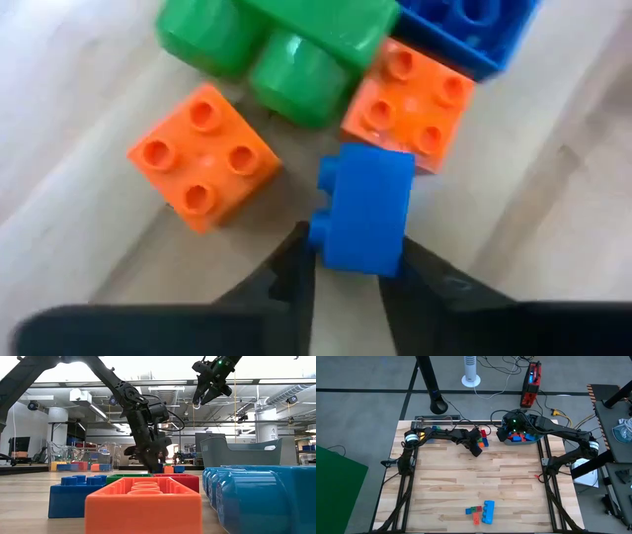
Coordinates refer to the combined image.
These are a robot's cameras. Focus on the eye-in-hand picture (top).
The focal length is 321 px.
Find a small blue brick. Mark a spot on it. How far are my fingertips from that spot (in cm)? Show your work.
Where the fingertips would meet: at (348, 237), depth ≈ 11.0 cm
Small blue brick: at (364, 207), depth ≈ 7.7 cm
Forward = object depth − fingertip depth = 7.7 − 11.0 = -3.3 cm
Right of the fingertips ≈ 0.1 cm
Down from the fingertips ≈ -1.3 cm
Total distance = √(forward² + right² + down²) = √((-3.3)² + 0.1² + (-1.3)²) = 3.5 cm
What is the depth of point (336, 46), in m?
0.080
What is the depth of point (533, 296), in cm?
11.6
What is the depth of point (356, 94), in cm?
8.9
